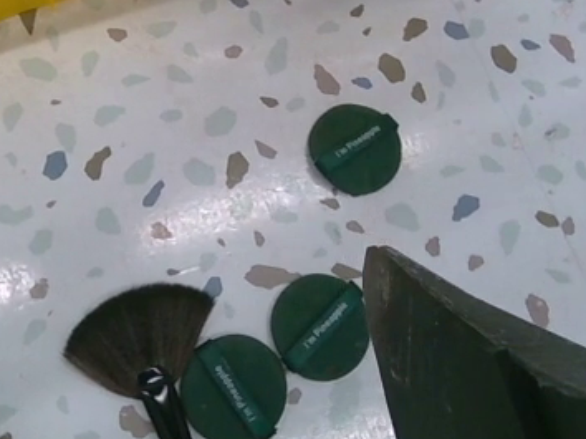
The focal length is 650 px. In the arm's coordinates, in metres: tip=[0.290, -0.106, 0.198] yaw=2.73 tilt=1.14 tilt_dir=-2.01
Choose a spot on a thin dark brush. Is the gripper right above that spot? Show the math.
Thin dark brush: at (146, 327)
Spot straight below the gripper: (164, 307)
Offset right in the picture ~ -0.009 m
Offset up in the picture ~ -0.009 m
Picture right, in the arm's axes = (cos(yaw), sin(yaw)) = (cos(2.73), sin(2.73)) = (-0.916, 0.400)
Picture up, in the arm's axes = (-sin(yaw), cos(yaw)) = (-0.400, -0.916)
Move = offset right * picture right + offset up * picture up = -0.009 * (-0.916, 0.400) + (-0.009) * (-0.400, -0.916) = (0.012, 0.005) m
Goal = tip + move = (0.290, -0.106) + (0.012, 0.005) = (0.302, -0.101) m
Distance to move = sqrt(0.012**2 + 0.005**2) = 0.013 m
Lined up (within 0.02 m)? 0.013 < 0.02, so yes
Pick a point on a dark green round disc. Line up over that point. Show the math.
Dark green round disc: at (235, 393)
Spot straight below the gripper: (164, 307)
Offset right in the picture ~ 0.035 m
Offset up in the picture ~ -0.040 m
Picture right, in the arm's axes = (cos(yaw), sin(yaw)) = (cos(2.73), sin(2.73)) = (-0.916, 0.400)
Picture up, in the arm's axes = (-sin(yaw), cos(yaw)) = (-0.400, -0.916)
Move = offset right * picture right + offset up * picture up = 0.035 * (-0.916, 0.400) + (-0.040) * (-0.400, -0.916) = (-0.016, 0.051) m
Goal = tip + move = (0.290, -0.106) + (-0.016, 0.051) = (0.274, -0.055) m
Distance to move = sqrt((-0.016)**2 + 0.051**2) = 0.053 m
Already lined up (within 0.02 m)? 0.053 >= 0.02, so no
